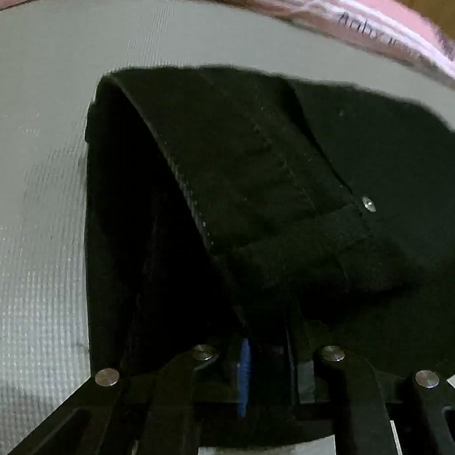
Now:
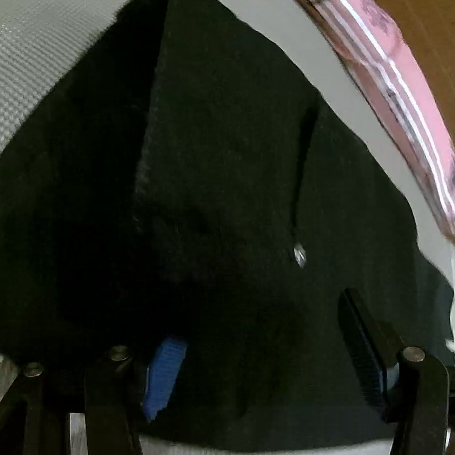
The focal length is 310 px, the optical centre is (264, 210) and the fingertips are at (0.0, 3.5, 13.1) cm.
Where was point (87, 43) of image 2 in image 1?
[82, 177]
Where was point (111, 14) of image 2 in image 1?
[81, 137]
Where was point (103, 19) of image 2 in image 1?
[79, 145]
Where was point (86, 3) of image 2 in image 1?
[53, 142]
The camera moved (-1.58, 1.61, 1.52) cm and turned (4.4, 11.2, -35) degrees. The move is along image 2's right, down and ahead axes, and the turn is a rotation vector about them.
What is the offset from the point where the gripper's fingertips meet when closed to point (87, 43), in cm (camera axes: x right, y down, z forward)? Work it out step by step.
Match in image 1: (82, 177)
Lens distortion: too large to triangulate
Estimated depth ≈ 13.9 cm
Right of the camera ≈ -10.3 cm
Down from the camera ≈ -9.7 cm
Offset = (right, down, depth) - fingertips = (-10.3, -9.7, 13.9) - (0.0, 3.5, 13.1) = (-10.3, -13.2, 0.8) cm
Would the fingertips close on that exact spot? no
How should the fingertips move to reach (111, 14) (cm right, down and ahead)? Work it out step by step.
Match in image 1: (81, 137)
Lens distortion: too large to triangulate
Estimated depth ≈ 15.5 cm
Right of the camera ≈ -10.0 cm
Down from the camera ≈ -12.9 cm
Offset = (right, down, depth) - fingertips = (-10.0, -12.9, 15.5) - (0.0, 3.5, 13.1) = (-10.0, -16.4, 2.4) cm
Would the fingertips close on that exact spot? no
